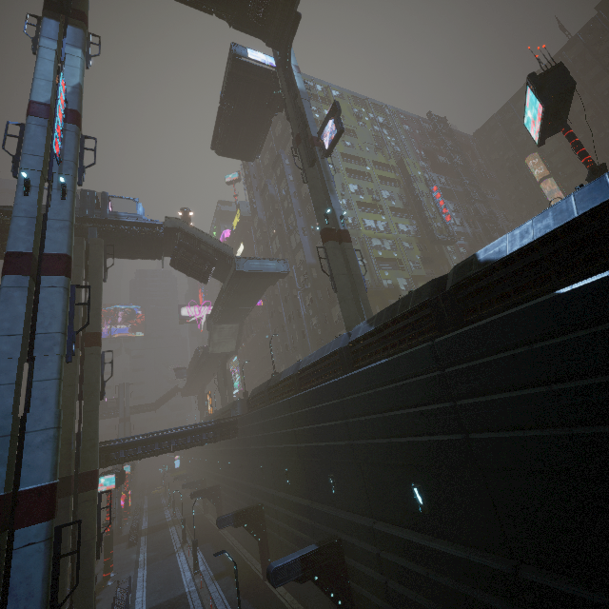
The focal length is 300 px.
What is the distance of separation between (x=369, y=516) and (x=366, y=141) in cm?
5151

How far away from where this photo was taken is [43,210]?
25203 millimetres

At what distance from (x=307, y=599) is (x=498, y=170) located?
254ft

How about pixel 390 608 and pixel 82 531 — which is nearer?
pixel 390 608

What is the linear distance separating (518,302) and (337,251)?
13.6 m

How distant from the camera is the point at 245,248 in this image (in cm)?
6306

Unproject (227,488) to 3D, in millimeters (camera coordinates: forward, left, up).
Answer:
(35250, 8868, -21315)

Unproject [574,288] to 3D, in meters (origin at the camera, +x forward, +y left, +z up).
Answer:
(6.42, -5.69, 0.33)

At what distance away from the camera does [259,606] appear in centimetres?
1956

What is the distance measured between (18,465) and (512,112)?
83.3 metres

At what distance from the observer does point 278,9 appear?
24078mm

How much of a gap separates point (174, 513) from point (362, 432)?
164 feet

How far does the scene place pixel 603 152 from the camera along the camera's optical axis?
49719 mm

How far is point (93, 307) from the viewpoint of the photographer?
22438mm

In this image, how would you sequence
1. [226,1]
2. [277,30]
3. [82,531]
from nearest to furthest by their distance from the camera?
[82,531] < [226,1] < [277,30]

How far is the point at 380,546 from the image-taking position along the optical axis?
1205cm

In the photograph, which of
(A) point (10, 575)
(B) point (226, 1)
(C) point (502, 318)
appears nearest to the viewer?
(C) point (502, 318)

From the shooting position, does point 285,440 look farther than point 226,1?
No

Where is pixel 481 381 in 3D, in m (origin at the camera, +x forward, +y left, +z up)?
(8.23, -4.79, -2.07)

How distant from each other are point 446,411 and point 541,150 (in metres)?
69.8

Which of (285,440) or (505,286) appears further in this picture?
(285,440)

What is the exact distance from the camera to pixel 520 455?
293 inches

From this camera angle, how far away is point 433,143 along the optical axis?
5969 centimetres
